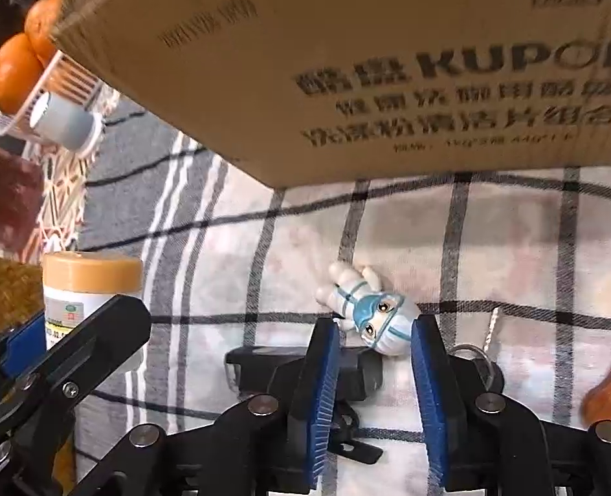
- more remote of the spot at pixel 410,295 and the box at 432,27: the spot at pixel 410,295
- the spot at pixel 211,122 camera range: 146 millimetres
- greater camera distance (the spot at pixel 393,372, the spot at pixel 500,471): the spot at pixel 393,372
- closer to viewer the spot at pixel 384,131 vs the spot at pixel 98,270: the spot at pixel 98,270
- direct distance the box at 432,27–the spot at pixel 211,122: 93 millimetres
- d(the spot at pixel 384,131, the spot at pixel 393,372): 106 millimetres
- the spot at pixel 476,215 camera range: 168 millimetres
